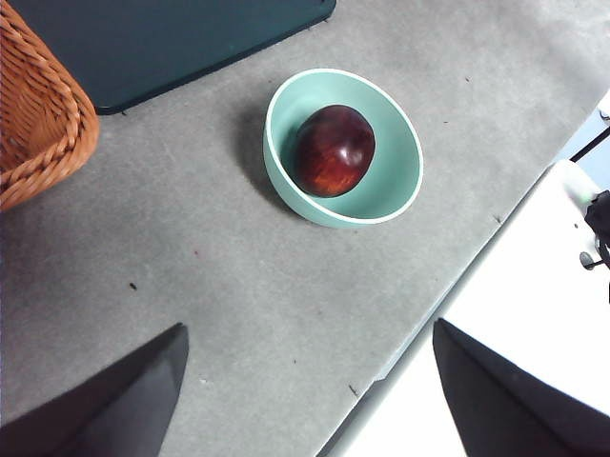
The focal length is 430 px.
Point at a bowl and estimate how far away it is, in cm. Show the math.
Pixel: (400, 143)
Edge pixels: (342, 70), (342, 227)
Span in the image = 227 − 70 = 157 px
Real span ≈ 11.8 cm
Distance from the camera = focal length × real span / span in the image = 430 × 11.8 / 157 = 32.3 cm
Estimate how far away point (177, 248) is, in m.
0.283
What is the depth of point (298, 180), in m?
0.317
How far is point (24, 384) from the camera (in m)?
0.228
